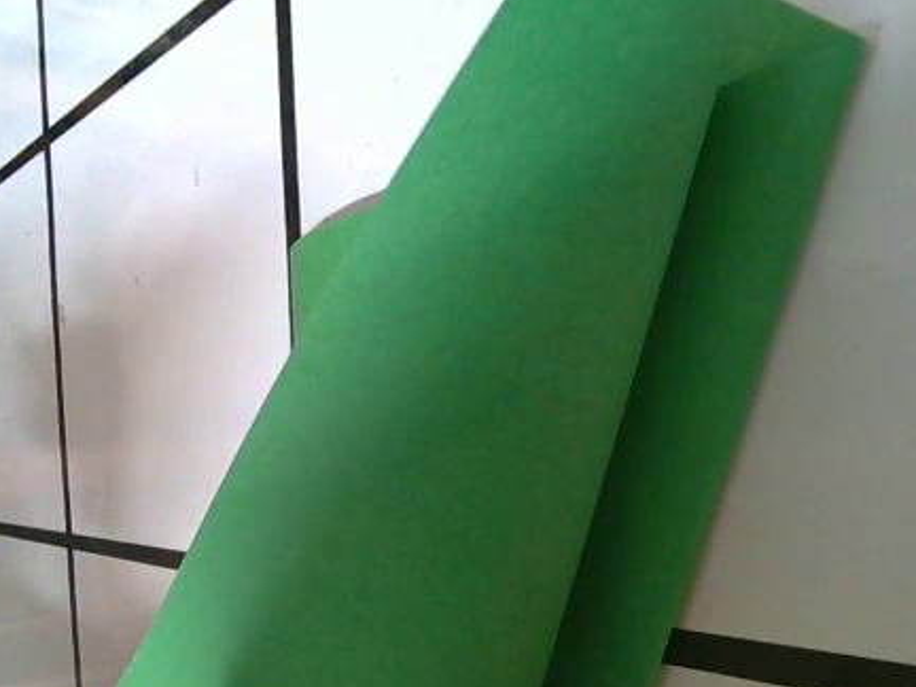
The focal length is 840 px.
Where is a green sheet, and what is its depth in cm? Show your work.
Position in the image: (359, 626)
Endpoints: (278, 382), (593, 508)
Span in the image = √((593 − 278)² + (508 − 382)²) = 339 px
Real span ≈ 3.5 cm
Depth = focal length × real span ÷ span in the image = 840 × 3.5 ÷ 339 = 8.7 cm
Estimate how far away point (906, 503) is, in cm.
7.0
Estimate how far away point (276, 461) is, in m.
0.090
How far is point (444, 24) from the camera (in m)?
0.106
